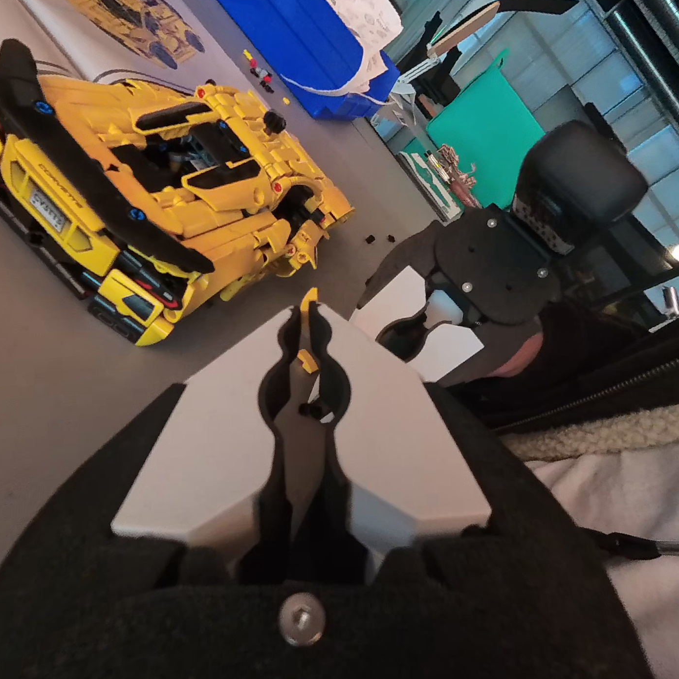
Find which of pixel 427,142 and pixel 100,507 lies farther from the camera.
a: pixel 100,507
b: pixel 427,142
Answer:
b
I'd like the distance from the camera to pixel 387,455.
a: 0.043 m
b: 0.077 m
c: 0.139 m
d: 0.250 m
Answer:
b
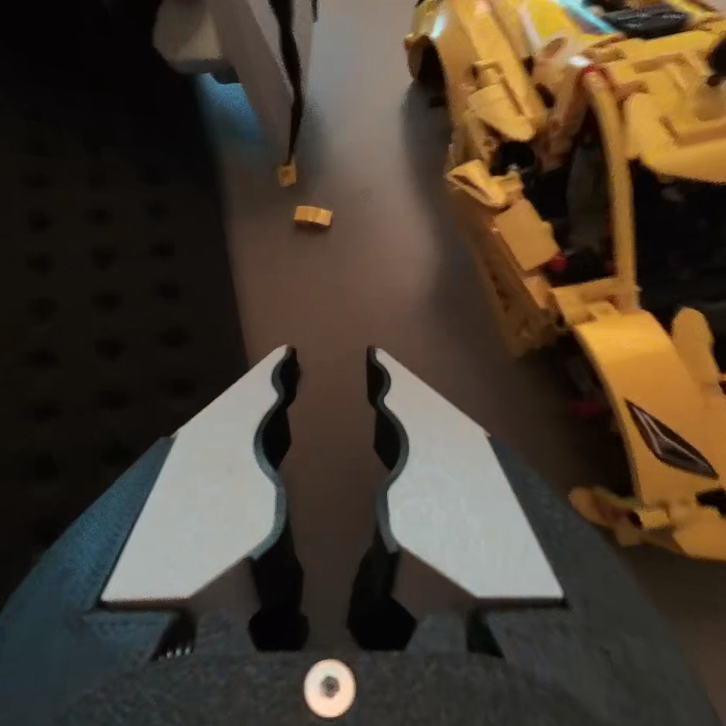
I'd like the distance from the camera to pixel 350,261.
a: 0.202 m
b: 0.114 m
c: 0.036 m
d: 0.064 m
Answer:
a
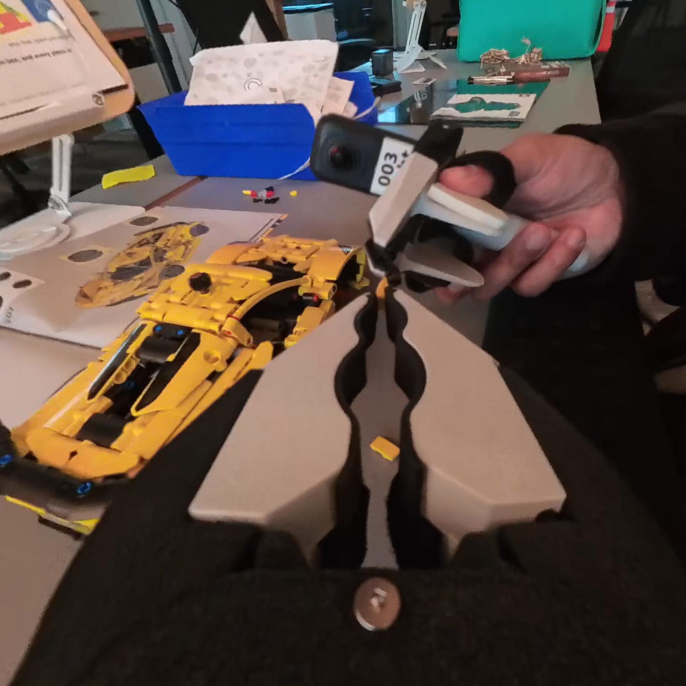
I'd like the distance from the camera to pixel 559,497.
a: 0.114 m
b: 0.063 m
Answer:
b
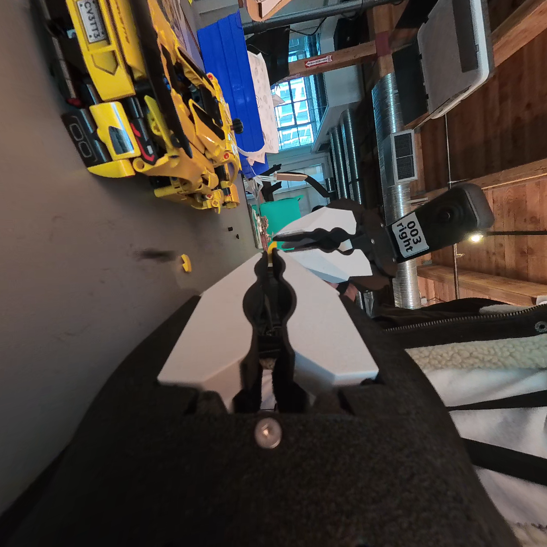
I'd like the distance from the camera to pixel 46,148.
a: 0.104 m
b: 0.178 m
c: 0.307 m
d: 0.060 m
Answer:
a
